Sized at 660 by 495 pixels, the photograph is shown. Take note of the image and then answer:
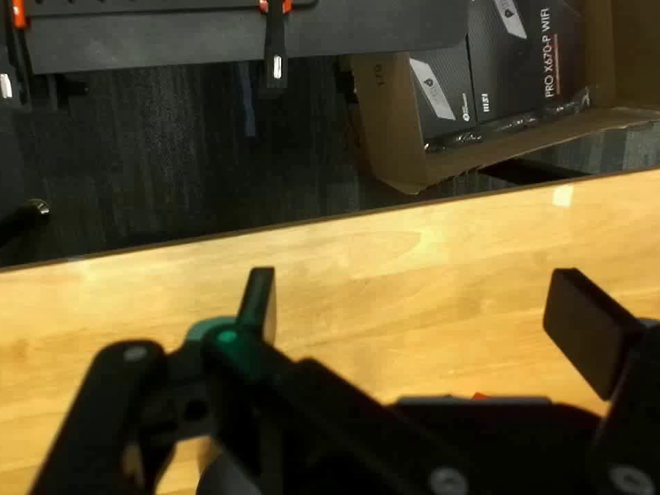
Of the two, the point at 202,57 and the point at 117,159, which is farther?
the point at 117,159

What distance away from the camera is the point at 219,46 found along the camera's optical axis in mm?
536

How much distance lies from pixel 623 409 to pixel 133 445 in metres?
0.08

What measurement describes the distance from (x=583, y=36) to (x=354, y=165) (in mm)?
616

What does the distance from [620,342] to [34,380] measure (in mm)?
571

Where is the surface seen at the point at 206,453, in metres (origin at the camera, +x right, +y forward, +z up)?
(-0.146, 0.595, -0.244)

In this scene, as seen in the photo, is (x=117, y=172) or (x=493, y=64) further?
(x=117, y=172)

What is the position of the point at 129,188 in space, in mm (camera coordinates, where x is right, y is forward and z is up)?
(-528, 1323, 155)

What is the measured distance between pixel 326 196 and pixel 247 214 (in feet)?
0.74

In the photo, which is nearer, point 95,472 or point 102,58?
point 95,472

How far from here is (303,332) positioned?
0.57m

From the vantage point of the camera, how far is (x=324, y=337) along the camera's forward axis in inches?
22.64

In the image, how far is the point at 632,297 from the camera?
63.5 cm

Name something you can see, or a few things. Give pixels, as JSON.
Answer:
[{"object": "red block", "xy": [478, 395]}]

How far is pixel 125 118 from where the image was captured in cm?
127.3

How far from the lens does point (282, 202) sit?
1407 millimetres

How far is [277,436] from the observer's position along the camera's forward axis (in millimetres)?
93

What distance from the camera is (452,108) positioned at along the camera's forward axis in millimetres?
1064
